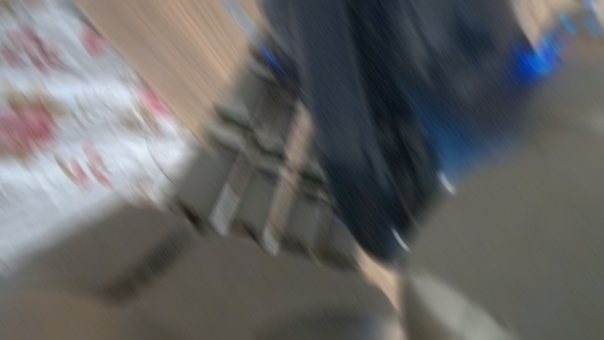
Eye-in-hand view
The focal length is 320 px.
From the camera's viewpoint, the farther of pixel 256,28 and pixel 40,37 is pixel 40,37.
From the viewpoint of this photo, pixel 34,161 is 402 mm away.
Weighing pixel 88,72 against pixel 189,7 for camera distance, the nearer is pixel 189,7.
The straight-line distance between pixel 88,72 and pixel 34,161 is 126 mm.
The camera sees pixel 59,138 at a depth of 420 mm.
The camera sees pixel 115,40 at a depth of 448 mm.
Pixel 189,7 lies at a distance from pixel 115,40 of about 182 mm.
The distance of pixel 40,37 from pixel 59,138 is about 126 mm.
